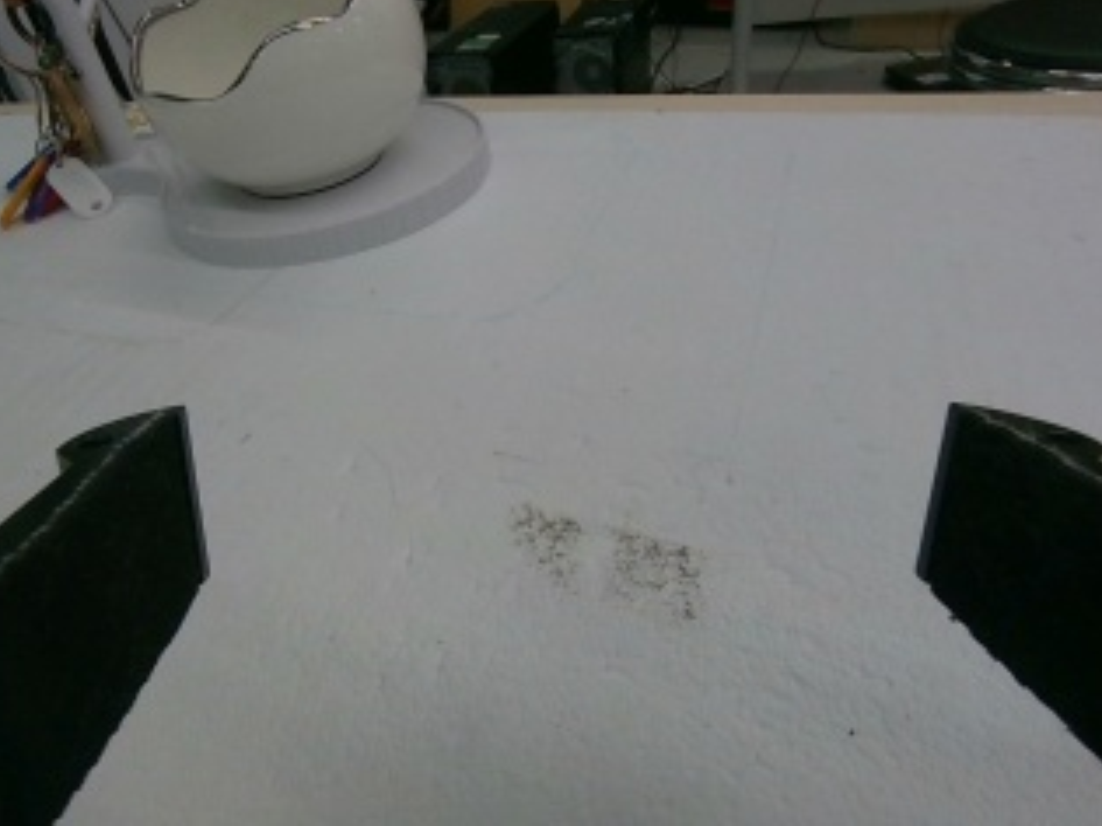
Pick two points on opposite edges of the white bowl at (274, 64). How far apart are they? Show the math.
Actual span ≈ 12.1 cm
Edge pixels: (138, 91), (421, 91)
Span in pixels = 421 − 138 = 283 px
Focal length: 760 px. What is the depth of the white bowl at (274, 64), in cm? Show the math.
Depth = focal length × actual span ÷ span in pixels = 760 × 12.1 ÷ 283 = 32.5 cm
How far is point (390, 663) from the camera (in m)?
0.177
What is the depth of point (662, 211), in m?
0.322
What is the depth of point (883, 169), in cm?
32.2
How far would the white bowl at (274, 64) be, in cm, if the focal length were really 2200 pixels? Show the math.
Depth = focal length × actual span ÷ span in pixels = 2200 × 12.1 ÷ 283 = 94.1 cm
